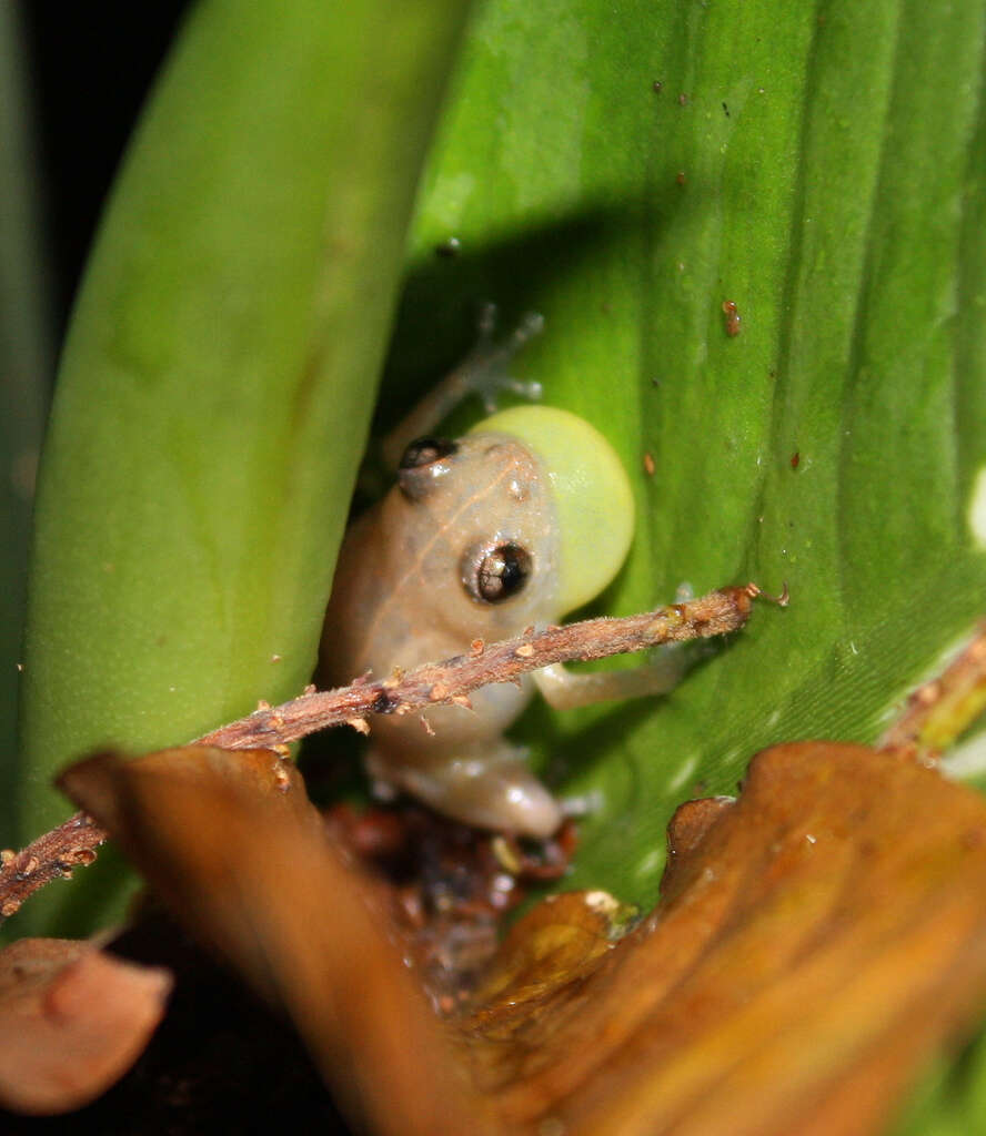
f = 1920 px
Straight-line distance, the thin branch seen at (482, 670) to the frog seen at (480, 585)?
=> roughly 1.9 cm
